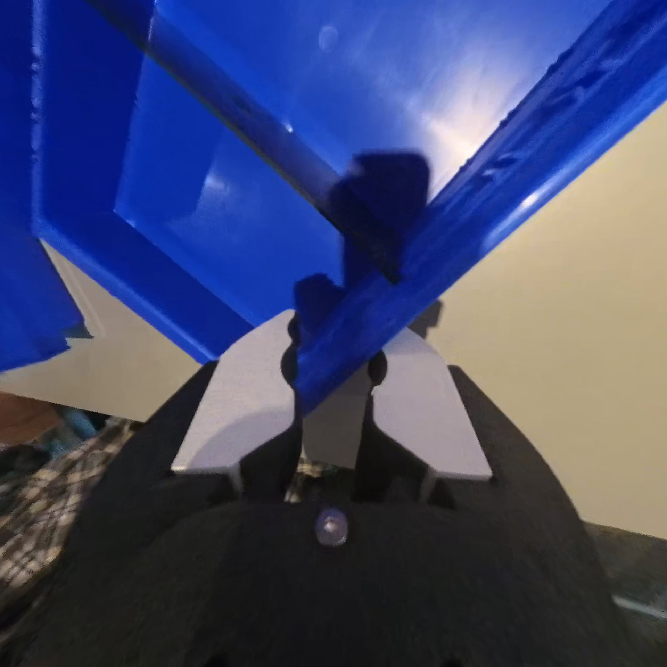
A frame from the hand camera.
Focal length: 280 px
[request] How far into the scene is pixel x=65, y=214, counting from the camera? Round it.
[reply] ~0.19 m
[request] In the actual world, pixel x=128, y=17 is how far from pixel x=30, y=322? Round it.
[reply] ~0.26 m
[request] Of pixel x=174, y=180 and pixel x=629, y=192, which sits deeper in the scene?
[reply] pixel x=174, y=180
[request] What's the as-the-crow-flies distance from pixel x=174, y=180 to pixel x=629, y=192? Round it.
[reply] ~0.26 m
